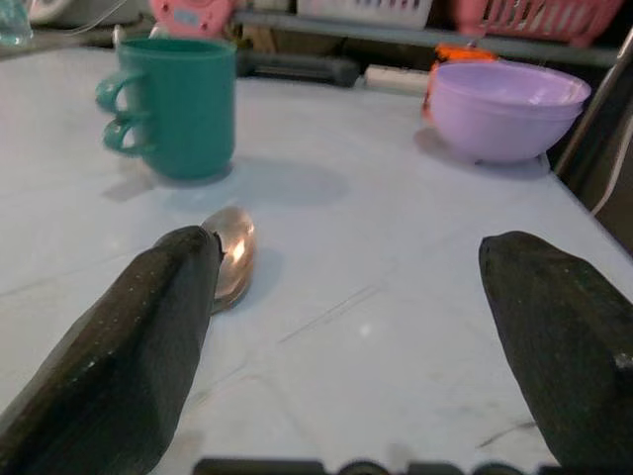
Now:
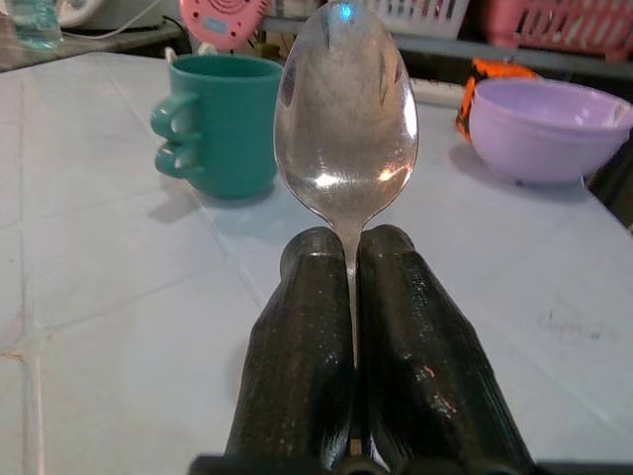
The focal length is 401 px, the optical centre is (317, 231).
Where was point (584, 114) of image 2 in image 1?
[540, 93]
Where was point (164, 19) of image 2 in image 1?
[141, 17]
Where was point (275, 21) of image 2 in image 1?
[247, 14]
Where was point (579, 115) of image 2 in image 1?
[536, 94]
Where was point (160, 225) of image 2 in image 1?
[112, 202]
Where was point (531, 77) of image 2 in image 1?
[492, 60]
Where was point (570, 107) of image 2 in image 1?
[527, 86]
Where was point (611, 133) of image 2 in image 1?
[565, 109]
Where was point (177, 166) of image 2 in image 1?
[127, 145]
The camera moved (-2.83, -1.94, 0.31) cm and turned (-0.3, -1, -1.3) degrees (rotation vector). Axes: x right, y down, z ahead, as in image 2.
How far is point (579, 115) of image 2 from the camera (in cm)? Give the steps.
In image 1: (536, 94)
Lens distortion: small
Corrected for the turn = (536, 94) rotated by (0.3, 1, 1.3) degrees = (549, 95)
Shift in x = 549 - 579 = -30 px
Pixels from centre = 549 - 317 = 232 px
Depth = (focal length * move right - pixels from centre * move ahead) / shift = (401 * (-2.83) - 232 * 0.31) / (-30) = (-1134.83 - 71.92) / (-30) = -1206.75 / (-30) = 40.2 cm
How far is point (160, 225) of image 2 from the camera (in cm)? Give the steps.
In image 1: (112, 202)
Lens distortion: small
Corrected for the turn = (112, 202) rotated by (0.3, 1, 1.3) degrees = (121, 196)
Shift in x = 121 - 160 = -39 px
Pixels from centre = 121 - 317 = -196 px
Depth = (focal length * move right - pixels from centre * move ahead) / shift = (401 * (-2.83) - (-196) * 0.31) / (-39) = (-1134.83 - (-60.76)) / (-39) = -1074.07 / (-39) = 27.5 cm
